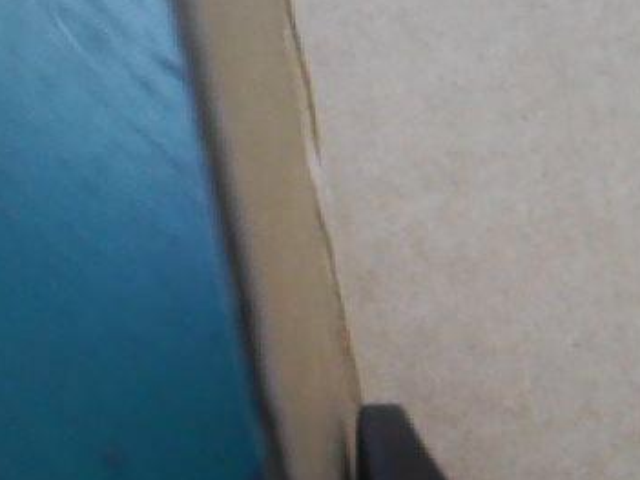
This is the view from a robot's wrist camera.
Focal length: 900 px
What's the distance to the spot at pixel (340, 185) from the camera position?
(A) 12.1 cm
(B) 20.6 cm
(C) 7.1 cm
B
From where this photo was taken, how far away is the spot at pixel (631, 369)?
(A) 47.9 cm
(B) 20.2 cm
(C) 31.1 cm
B
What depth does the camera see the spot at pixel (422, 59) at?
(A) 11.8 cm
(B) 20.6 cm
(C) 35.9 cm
B
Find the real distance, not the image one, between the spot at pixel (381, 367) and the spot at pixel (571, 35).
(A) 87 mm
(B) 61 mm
A
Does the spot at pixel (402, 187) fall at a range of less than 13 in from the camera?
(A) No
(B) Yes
B
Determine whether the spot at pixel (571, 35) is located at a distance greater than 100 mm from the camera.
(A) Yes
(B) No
A
